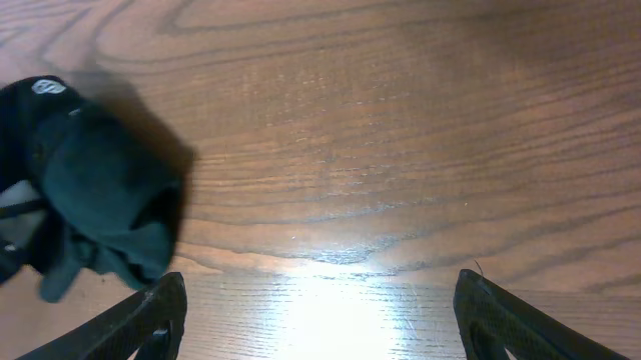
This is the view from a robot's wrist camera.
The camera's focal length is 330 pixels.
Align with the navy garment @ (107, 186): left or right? Left.
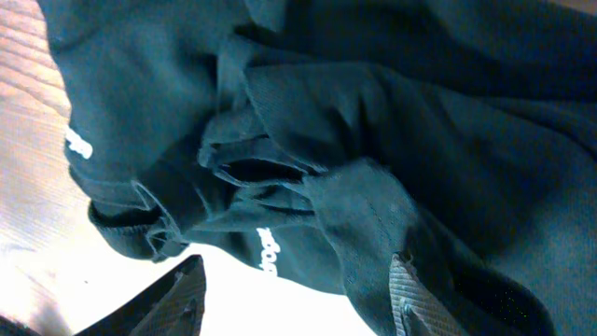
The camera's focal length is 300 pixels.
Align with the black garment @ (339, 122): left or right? Right.
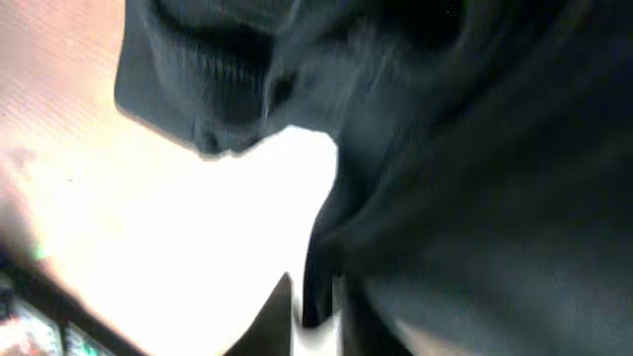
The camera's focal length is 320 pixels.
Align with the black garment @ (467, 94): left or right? Right.
